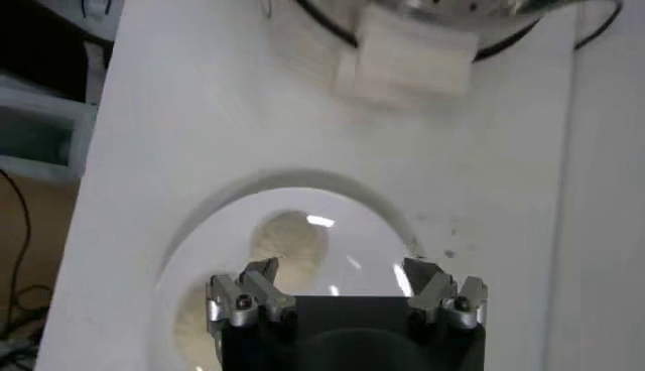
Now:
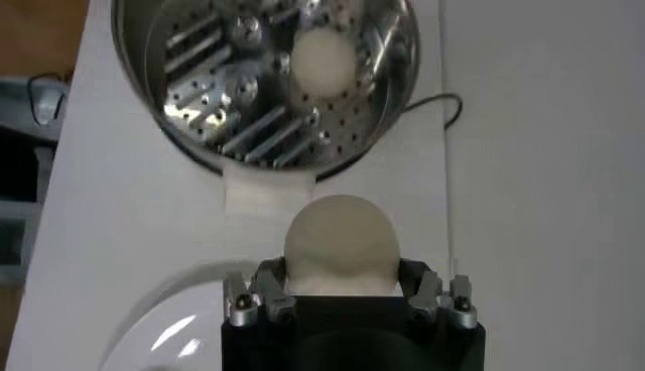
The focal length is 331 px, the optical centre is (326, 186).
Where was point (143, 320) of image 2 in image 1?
[212, 218]
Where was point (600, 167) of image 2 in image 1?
out of view
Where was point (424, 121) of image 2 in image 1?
[554, 35]
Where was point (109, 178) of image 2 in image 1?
[179, 52]
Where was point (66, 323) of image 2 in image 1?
[126, 210]
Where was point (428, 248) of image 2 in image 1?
[538, 187]
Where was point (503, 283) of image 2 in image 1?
[620, 241]
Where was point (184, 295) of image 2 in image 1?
[260, 198]
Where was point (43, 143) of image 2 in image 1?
[95, 40]
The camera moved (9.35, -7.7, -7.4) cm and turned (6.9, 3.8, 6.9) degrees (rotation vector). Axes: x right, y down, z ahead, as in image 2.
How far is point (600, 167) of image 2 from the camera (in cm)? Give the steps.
Same point in image 1: out of view, so can't triangulate
Estimated depth ≈ 64.4 cm
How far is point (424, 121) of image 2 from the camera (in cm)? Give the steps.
Same point in image 1: (554, 35)
Lens distortion: small
With the camera's turn undone = (554, 35) rotated by (-6.9, -3.8, -6.9) degrees = (498, 63)
Shift in x = 498 - 424 = 74 px
Pixels from centre = 498 - 326 = 172 px
Depth = (focal length * move right - pixels from centre * move ahead) / shift = (331 * 9.35 - 172 * (-7.4)) / 74 = (3094.85 - (-1272.8)) / 74 = 4367.65 / 74 = 59.0 cm
